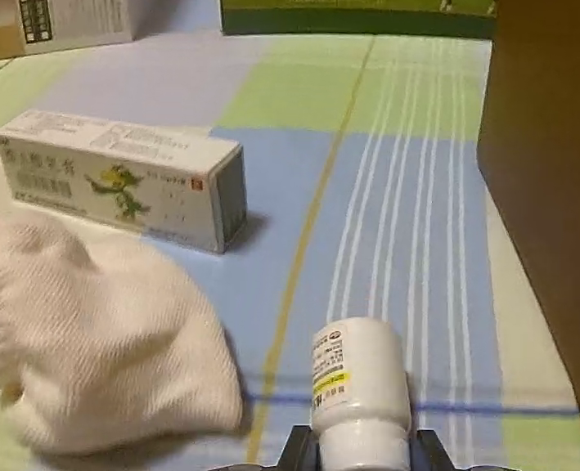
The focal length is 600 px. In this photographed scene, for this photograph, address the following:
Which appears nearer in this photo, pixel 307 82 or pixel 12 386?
pixel 12 386

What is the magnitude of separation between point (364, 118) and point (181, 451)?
0.725 ft

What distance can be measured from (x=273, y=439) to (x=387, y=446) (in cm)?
5.5

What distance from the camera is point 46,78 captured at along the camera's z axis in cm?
41.4

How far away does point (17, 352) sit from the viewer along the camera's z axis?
0.506ft

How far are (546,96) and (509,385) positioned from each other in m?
0.101

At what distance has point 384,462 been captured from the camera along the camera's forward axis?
0.126 m

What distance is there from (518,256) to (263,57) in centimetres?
24.8

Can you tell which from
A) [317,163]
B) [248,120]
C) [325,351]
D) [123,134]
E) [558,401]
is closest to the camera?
[325,351]

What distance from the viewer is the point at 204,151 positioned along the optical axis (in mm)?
235

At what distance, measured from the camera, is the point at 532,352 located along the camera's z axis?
195 mm

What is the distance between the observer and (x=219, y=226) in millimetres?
239

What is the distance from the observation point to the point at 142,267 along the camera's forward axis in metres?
0.197

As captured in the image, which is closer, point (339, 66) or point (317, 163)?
point (317, 163)

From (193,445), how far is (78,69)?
336mm

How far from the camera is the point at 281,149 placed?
1.023 feet

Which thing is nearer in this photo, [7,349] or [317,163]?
[7,349]

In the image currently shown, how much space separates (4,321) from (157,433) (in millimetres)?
56

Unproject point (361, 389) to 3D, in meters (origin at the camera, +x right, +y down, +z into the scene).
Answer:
(0.017, 0.036, 0.139)

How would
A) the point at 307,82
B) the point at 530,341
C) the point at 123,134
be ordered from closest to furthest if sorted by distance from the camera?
the point at 530,341
the point at 123,134
the point at 307,82

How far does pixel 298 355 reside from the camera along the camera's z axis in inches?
7.92

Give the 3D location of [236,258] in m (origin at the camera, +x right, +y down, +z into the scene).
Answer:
(-0.021, 0.009, 0.242)

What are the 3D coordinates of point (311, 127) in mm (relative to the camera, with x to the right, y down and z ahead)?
(11, -59, 328)
